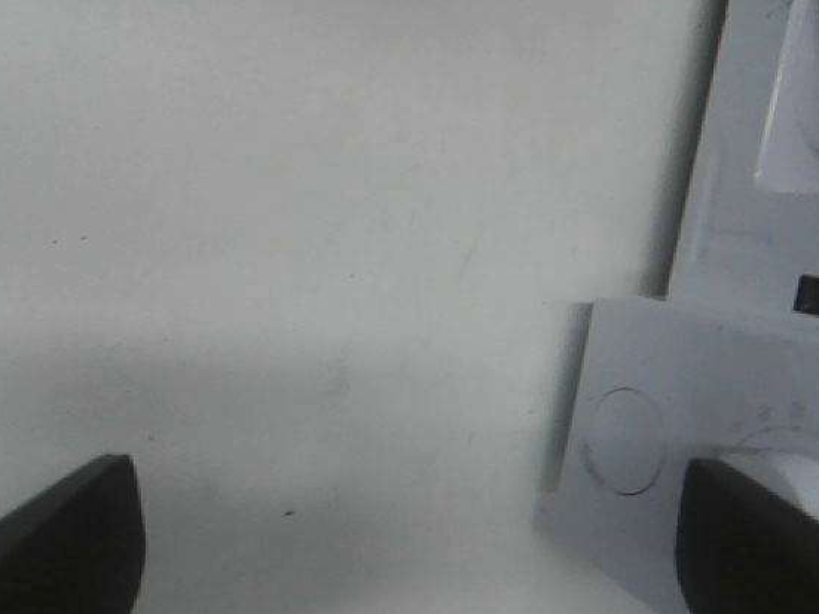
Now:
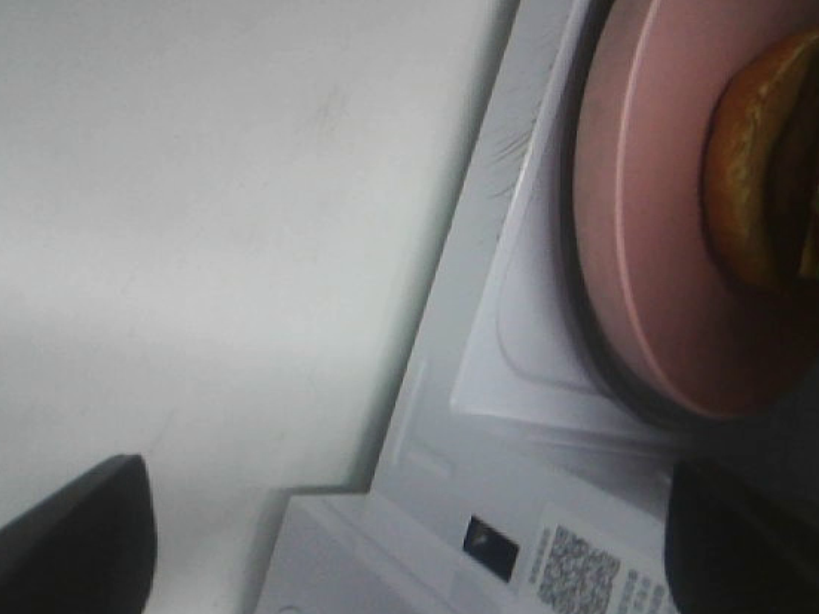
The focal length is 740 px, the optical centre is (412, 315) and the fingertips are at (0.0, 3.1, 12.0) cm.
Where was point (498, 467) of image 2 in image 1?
out of view
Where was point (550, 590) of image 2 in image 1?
out of view
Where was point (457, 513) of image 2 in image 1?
[780, 281]
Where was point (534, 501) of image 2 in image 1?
out of view
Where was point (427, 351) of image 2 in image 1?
[717, 144]
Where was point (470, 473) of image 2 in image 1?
[791, 239]
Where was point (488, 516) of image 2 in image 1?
out of view
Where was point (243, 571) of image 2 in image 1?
[551, 381]
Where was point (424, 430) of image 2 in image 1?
[725, 217]
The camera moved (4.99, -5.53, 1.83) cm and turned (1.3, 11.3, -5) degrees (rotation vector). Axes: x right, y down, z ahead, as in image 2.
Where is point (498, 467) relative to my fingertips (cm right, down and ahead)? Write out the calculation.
Match in image 1: out of view, so can't triangulate
Estimated depth ≈ 20.8 cm
Right of the camera = (x - centre x) · depth / focal length = (498 - 412) · 20.8 / 740 = 2.4 cm
Down from the camera = (y - centre y) · depth / focal length = (467 - 315) · 20.8 / 740 = 4.3 cm
Offset = (right, down, depth) - fingertips = (2.4, 4.3, 20.8) - (0.0, 3.1, 12.0) = (2.4, 1.2, 8.8) cm
Would closing now pinch that exact spot? no
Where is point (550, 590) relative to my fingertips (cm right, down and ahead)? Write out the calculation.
Match in image 1: out of view, so can't triangulate
Estimated depth ≈ 18.4 cm
Right of the camera = (x - centre x) · depth / focal length = (550 - 412) · 18.4 / 740 = 3.4 cm
Down from the camera = (y - centre y) · depth / focal length = (590 - 315) · 18.4 / 740 = 6.8 cm
Offset = (right, down, depth) - fingertips = (3.4, 6.8, 18.4) - (0.0, 3.1, 12.0) = (3.4, 3.7, 6.4) cm
Would closing now pinch that exact spot? no
